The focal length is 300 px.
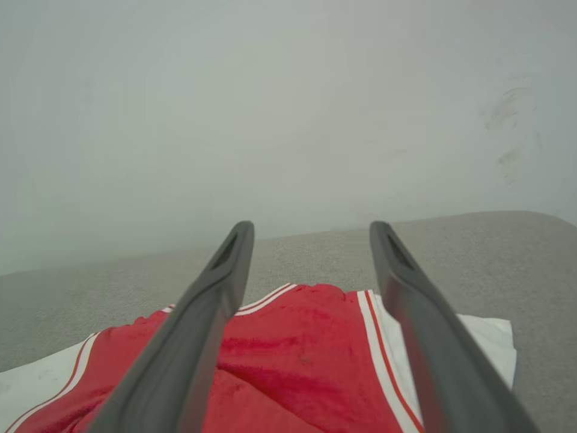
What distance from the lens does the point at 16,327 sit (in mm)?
387

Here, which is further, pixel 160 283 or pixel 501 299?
pixel 160 283

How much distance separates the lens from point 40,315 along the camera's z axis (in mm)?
403

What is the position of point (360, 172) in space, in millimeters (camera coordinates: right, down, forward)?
(141, -85, 559)

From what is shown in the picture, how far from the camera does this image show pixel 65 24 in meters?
0.492

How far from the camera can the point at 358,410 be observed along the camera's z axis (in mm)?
201

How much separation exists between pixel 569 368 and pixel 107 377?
0.380 m

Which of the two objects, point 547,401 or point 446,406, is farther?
point 547,401

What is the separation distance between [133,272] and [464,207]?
610 mm

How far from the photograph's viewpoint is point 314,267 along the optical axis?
0.368 m

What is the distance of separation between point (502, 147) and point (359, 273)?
0.403 meters

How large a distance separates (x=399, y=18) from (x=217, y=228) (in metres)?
0.513

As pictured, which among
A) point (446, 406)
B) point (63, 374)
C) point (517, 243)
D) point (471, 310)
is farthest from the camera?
point (517, 243)

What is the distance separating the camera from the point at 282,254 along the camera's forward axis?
41.4cm

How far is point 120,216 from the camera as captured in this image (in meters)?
0.661

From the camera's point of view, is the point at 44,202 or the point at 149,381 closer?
the point at 149,381

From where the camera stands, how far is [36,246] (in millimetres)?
731

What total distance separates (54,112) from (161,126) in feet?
0.683

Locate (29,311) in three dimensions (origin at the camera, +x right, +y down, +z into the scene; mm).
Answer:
(-358, 132, 416)

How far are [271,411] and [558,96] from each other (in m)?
0.644

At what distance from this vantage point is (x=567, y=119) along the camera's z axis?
472 mm

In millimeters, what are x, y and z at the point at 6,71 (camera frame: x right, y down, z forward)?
(-515, -264, 538)

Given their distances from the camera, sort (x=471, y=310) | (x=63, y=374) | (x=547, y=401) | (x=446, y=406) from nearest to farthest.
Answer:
(x=446, y=406), (x=547, y=401), (x=471, y=310), (x=63, y=374)
